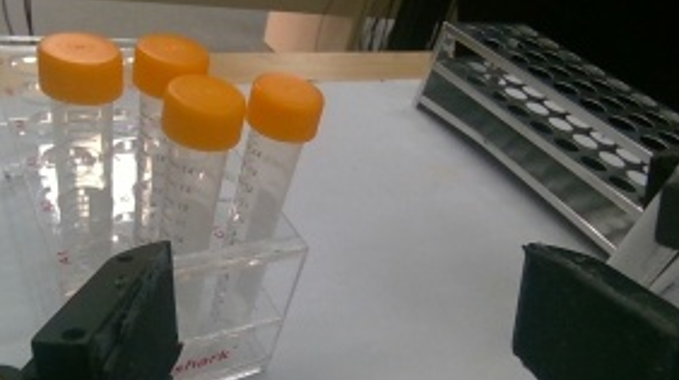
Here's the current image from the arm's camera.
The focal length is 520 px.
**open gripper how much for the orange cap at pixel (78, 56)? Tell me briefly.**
roughly 2 cm

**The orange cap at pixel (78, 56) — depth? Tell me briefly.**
Close to 13 cm.

